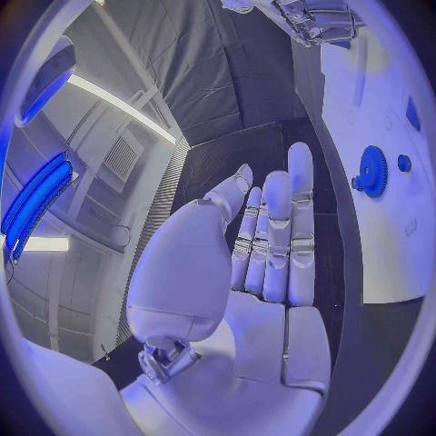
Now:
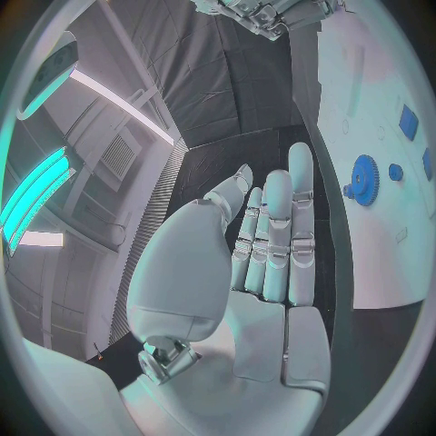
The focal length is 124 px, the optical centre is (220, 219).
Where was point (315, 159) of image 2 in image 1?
[320, 153]
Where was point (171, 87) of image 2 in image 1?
[171, 86]
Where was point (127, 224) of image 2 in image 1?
[132, 225]
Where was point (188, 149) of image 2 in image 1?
[190, 147]
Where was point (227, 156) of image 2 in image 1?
[230, 152]
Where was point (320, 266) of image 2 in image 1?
[327, 261]
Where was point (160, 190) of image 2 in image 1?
[163, 189]
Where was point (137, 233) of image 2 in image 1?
[142, 234]
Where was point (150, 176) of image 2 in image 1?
[153, 176]
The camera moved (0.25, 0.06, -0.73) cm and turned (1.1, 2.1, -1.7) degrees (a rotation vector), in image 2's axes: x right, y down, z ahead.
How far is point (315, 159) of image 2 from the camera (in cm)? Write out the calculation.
In image 1: (320, 153)
Lens distortion: too large to triangulate
Depth ≈ 78.1 cm
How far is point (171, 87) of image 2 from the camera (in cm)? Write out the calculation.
In image 1: (171, 86)
Lens distortion: too large to triangulate
Depth ≈ 95.7 cm
